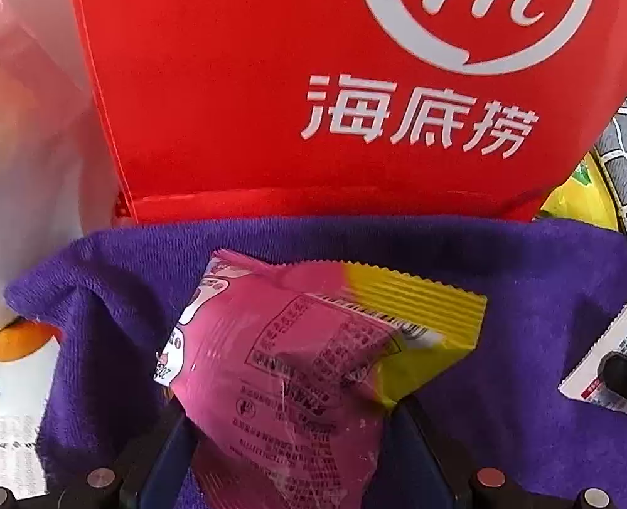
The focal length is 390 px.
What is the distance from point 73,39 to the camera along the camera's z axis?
13.9 cm

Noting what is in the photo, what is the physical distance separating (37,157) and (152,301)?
3.02 inches

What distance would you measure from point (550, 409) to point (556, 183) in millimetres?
121

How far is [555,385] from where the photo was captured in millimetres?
172

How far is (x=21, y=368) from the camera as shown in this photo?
134mm

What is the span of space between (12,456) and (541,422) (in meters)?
0.253

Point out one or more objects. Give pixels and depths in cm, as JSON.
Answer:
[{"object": "red paper bag", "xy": [302, 56], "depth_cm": 10.3}, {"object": "purple cloth", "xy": [521, 307], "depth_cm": 19.6}]

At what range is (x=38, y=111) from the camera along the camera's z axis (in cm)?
11.3

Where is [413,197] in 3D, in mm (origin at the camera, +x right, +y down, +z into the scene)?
(45, -26, 168)

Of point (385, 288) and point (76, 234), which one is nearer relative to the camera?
point (385, 288)

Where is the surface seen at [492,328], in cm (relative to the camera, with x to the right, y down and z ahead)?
(9.5, 3.7, 18.5)

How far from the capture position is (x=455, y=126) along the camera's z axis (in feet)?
0.442

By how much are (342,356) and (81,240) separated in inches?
4.42

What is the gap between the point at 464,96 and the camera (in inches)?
4.83

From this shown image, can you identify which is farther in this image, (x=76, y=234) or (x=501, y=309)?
(x=501, y=309)

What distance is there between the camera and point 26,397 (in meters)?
0.127

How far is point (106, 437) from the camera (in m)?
0.104

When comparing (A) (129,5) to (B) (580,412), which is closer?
(A) (129,5)
